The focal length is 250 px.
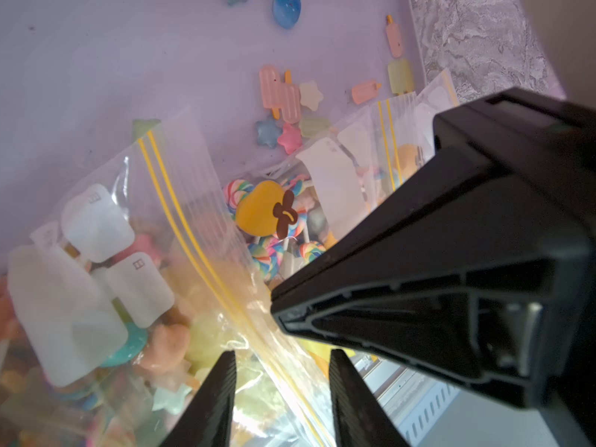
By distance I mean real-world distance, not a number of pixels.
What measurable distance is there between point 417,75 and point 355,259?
0.875 ft

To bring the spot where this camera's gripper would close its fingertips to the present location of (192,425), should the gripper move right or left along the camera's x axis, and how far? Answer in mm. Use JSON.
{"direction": "left", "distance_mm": 21}

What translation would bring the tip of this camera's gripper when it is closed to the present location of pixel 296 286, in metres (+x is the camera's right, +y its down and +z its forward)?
(0.005, -0.028, -0.007)

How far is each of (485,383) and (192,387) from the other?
11.9cm

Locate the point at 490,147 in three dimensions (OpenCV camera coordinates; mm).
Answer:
(52, -19, 71)

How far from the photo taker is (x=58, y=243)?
0.091 meters

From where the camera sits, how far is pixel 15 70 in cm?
11.2

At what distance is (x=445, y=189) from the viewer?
0.070 meters

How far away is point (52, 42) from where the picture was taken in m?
0.119

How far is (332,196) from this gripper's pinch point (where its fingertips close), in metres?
0.083

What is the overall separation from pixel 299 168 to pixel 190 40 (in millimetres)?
105

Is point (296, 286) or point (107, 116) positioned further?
point (107, 116)

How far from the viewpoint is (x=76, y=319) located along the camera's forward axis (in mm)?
89

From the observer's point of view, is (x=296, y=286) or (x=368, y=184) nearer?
(x=296, y=286)

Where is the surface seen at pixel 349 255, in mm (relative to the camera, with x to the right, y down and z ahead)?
(16, 9, 80)

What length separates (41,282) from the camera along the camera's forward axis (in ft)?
0.289

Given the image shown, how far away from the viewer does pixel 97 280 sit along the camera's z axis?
0.093 meters

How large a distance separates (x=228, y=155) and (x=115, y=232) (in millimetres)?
87

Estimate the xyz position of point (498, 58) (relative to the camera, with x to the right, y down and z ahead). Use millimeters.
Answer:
(274, -212, 356)

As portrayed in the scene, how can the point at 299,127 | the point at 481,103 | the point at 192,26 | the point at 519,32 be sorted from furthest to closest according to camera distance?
the point at 519,32
the point at 299,127
the point at 192,26
the point at 481,103

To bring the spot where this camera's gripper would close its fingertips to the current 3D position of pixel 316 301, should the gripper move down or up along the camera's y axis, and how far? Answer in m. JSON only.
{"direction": "up", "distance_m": 0.025}

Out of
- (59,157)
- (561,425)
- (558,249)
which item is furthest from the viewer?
(59,157)

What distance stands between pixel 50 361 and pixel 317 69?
22.4 cm

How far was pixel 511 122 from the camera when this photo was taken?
0.255 ft

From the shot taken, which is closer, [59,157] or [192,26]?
[59,157]

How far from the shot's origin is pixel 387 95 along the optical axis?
24.4cm

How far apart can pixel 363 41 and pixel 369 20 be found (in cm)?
2.2
